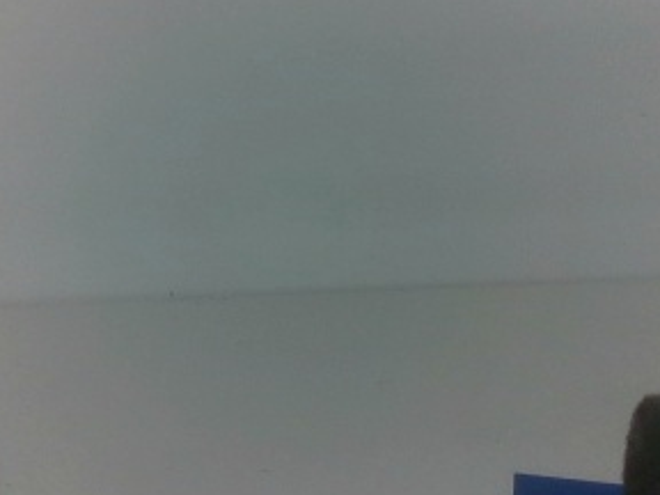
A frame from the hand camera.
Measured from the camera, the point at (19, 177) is 61.0 centimetres away.
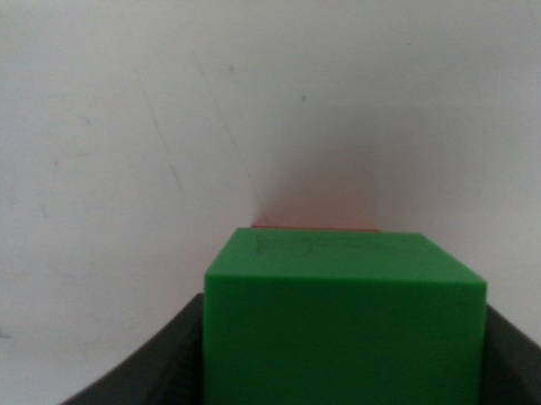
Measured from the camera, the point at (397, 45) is 19.2 centimetres away.
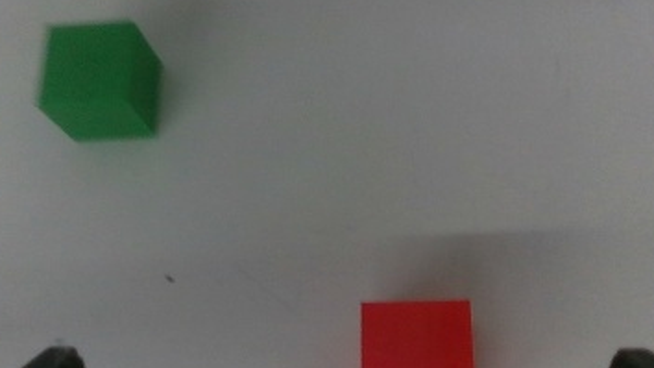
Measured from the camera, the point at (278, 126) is 47.2 centimetres away.
